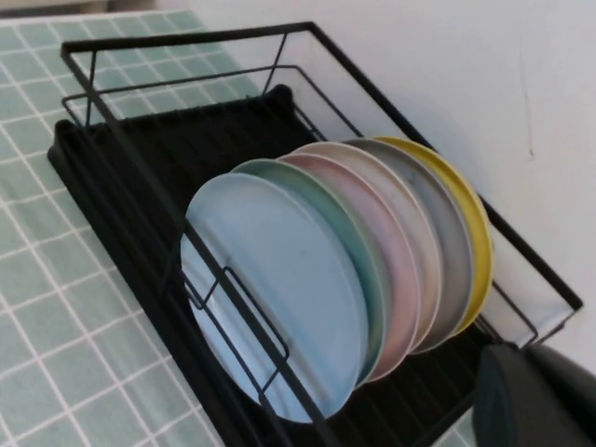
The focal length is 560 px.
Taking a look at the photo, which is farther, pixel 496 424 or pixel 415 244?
pixel 415 244

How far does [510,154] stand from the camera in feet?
1.768

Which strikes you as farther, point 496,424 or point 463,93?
point 463,93

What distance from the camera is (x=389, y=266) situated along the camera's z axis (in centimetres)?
38.5

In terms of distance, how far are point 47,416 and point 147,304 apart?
0.114m

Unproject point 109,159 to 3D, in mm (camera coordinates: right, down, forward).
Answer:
(-164, -64, 512)

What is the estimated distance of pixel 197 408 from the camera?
0.445m

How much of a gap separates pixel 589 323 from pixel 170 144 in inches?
17.42

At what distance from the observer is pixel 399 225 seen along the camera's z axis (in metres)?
0.377

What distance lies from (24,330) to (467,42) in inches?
18.11

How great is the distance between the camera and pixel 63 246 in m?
0.486

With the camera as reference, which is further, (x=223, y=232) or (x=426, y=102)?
(x=426, y=102)

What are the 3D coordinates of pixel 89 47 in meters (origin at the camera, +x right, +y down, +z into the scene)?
(-0.159, -0.145, 0.449)

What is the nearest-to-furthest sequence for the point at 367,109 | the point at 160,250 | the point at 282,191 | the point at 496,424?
the point at 496,424, the point at 282,191, the point at 160,250, the point at 367,109

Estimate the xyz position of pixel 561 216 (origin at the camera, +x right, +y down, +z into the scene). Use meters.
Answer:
(0.249, -0.013, 0.522)

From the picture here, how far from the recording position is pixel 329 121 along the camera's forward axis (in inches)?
26.96

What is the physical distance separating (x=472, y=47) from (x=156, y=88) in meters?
0.348

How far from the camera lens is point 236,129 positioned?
0.638 metres

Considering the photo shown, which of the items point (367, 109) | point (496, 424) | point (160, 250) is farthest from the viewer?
point (367, 109)

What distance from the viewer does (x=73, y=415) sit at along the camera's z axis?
40.6cm

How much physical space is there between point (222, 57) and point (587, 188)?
18.31 inches

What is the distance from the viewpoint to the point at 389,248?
1.258ft
